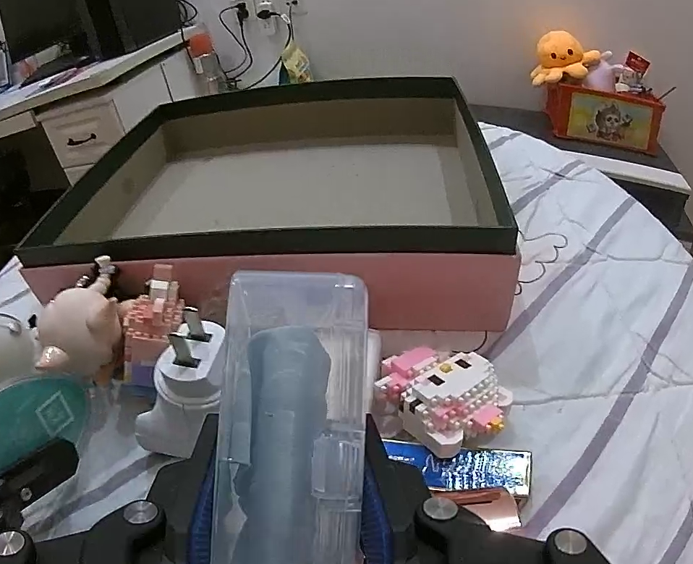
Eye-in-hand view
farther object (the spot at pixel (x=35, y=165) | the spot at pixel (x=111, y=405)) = The spot at pixel (x=35, y=165).
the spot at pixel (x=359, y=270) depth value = 8 inches.
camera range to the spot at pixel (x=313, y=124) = 15 inches.
